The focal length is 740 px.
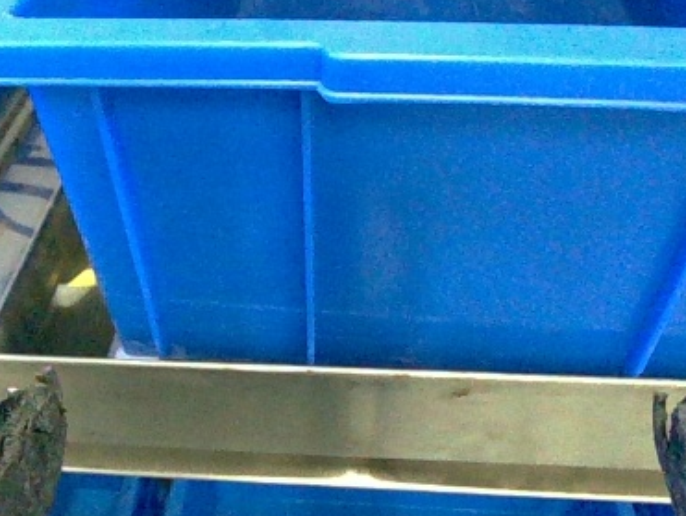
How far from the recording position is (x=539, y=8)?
0.597 metres

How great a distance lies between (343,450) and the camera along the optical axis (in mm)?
306

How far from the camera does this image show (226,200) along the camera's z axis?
0.256m

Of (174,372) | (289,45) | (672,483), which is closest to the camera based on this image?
(672,483)

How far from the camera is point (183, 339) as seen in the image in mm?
317

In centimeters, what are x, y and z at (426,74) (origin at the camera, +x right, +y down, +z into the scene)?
(2.2, -5.0, 20.2)

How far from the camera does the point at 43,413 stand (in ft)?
0.303

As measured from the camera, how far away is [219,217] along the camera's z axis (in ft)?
0.862

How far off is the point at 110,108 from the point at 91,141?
1.6cm

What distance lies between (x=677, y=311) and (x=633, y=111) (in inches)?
3.96

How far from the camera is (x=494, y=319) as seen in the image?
297 millimetres

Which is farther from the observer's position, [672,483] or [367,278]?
[367,278]

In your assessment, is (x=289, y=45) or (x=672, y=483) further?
(x=289, y=45)

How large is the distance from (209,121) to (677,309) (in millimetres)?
188

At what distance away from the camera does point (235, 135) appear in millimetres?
234

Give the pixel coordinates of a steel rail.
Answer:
(354, 417)

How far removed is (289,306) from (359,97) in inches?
4.41

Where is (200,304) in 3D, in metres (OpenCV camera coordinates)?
(-0.059, 0.019, 0.300)

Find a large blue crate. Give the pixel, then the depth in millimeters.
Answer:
(413, 76), 202 millimeters
